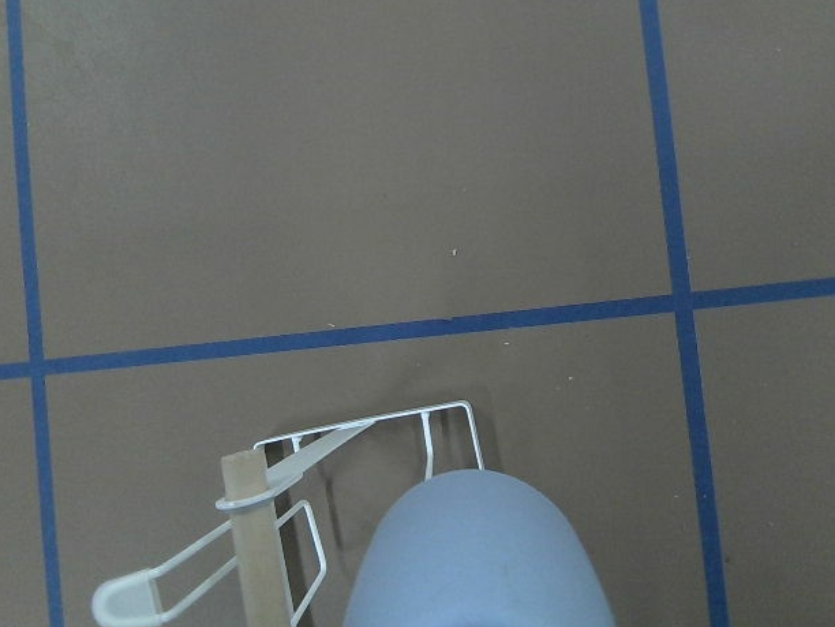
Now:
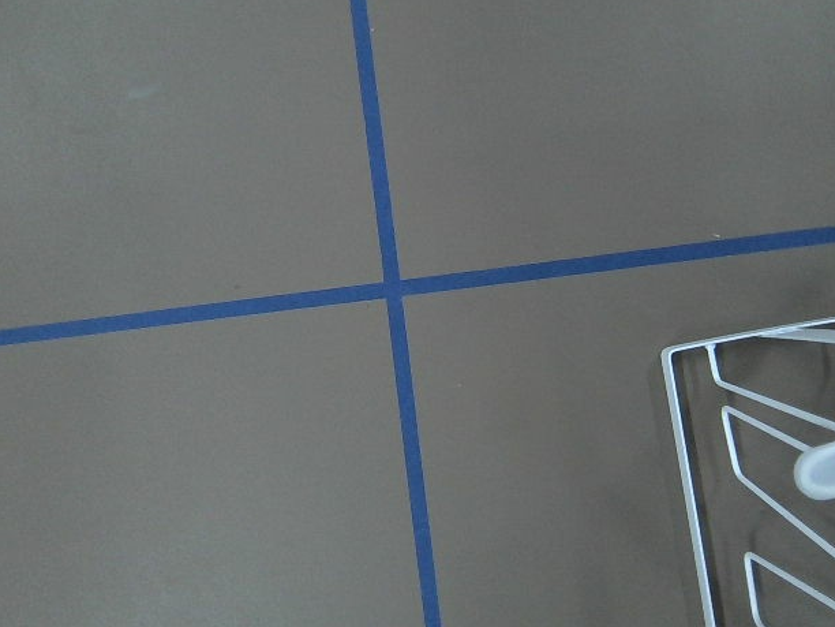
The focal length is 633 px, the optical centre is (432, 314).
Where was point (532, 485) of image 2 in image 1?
[153, 564]
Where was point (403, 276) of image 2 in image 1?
[46, 356]
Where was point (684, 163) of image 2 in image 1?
[302, 253]
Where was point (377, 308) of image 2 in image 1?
[23, 386]
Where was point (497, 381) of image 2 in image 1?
[125, 461]
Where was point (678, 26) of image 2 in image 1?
[301, 121]
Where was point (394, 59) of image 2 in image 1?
[50, 152]
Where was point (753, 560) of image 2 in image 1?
out of view
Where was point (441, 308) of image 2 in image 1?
[79, 387]
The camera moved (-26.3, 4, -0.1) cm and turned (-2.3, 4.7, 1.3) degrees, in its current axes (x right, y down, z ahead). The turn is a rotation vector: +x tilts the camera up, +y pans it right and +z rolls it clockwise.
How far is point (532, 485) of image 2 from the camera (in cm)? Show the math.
Match in image 1: (153, 564)
Lens distortion: small
Corrected for the turn = (153, 564) rotated by (2.3, -4.7, -1.3) degrees = (99, 551)
Disparity in x = 99 - 532 = -433 px
Pixels from centre = 99 - 432 = -333 px
Depth = (focal length * move right - pixels from centre * move ahead) / disparity = (633 * (-26.3) - (-333) * (-0.1)) / (-433) = (-16647.9 - 33.3) / (-433) = -16681.2 / (-433) = 38.5 cm
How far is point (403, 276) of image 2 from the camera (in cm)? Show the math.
Match in image 1: (46, 356)
Lens distortion: small
Corrected for the turn = (46, 356) rotated by (2.3, -4.7, -1.3) degrees = (-27, 342)
Disparity in x = -27 - 403 = -430 px
Pixels from centre = -27 - 432 = -459 px
Depth = (focal length * move right - pixels from centre * move ahead) / disparity = (633 * (-26.3) - (-459) * (-0.1)) / (-430) = (-16647.9 - 45.9) / (-430) = -16693.8 / (-430) = 38.8 cm
